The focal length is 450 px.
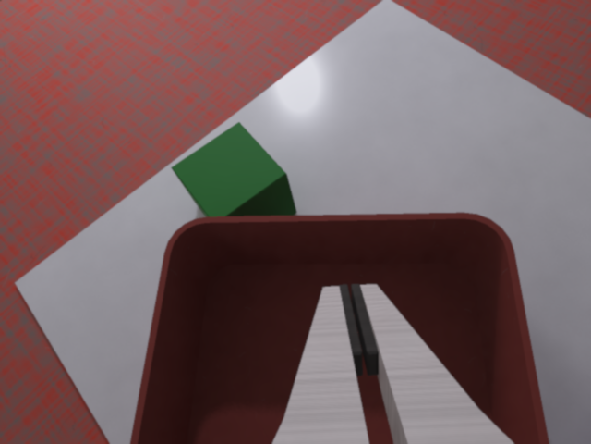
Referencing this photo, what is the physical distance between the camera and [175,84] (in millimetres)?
336

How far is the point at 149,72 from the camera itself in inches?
13.56

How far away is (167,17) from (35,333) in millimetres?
263

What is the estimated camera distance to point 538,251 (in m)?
0.245

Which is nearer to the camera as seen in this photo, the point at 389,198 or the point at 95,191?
the point at 389,198

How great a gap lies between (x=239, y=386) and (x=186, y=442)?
0.036 meters

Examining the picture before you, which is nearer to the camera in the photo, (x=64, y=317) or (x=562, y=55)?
(x=64, y=317)

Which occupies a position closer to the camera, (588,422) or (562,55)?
(588,422)

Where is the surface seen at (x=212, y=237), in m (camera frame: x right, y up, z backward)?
(-0.042, -0.008, -0.224)

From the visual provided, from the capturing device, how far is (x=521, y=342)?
0.171 m

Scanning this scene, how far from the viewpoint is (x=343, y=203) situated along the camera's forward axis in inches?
10.72

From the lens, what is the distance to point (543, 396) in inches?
8.44

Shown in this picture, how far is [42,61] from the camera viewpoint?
0.365 meters

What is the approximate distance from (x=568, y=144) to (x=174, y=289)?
244mm

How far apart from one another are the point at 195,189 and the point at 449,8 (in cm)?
24.2

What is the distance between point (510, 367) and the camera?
0.184m

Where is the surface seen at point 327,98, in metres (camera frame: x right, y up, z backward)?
(0.022, 0.085, -0.309)
